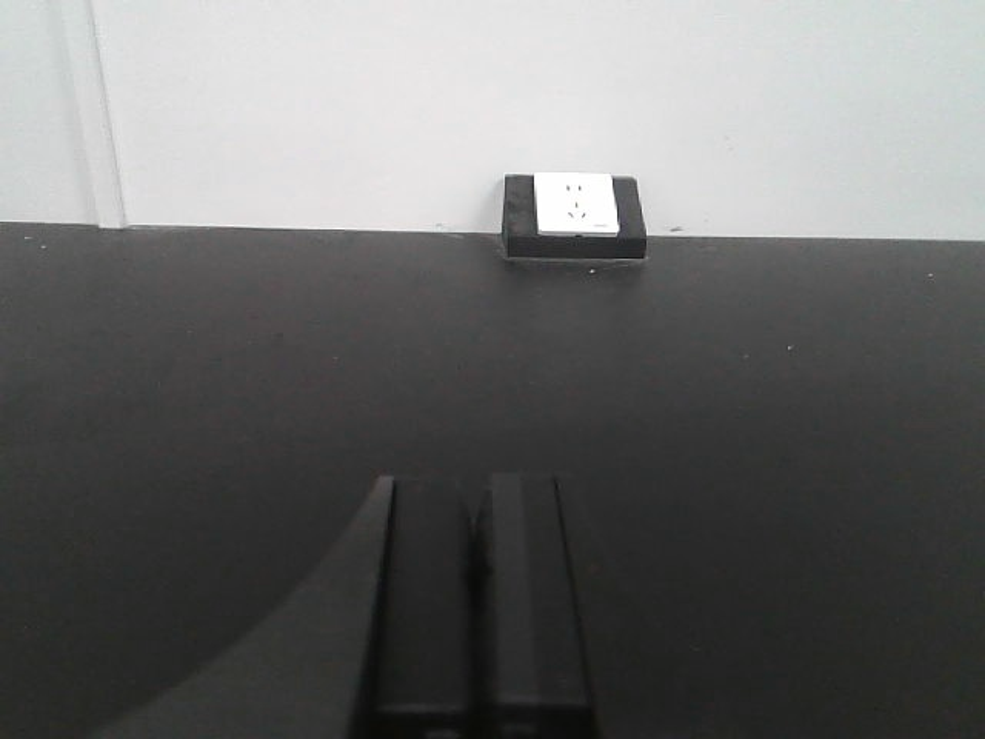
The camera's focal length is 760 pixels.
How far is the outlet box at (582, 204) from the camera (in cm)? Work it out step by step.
Physical size: about 8.4 cm
Edge pixels: (536, 204), (614, 204)
Size in pixels = 614 - 536 = 78 px
Distance = focal length * physical size / size in pixels = 760 * 8.4 / 78 = 81.8 cm
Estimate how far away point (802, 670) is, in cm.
31.4
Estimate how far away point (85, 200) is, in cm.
84.9
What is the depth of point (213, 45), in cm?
78.9
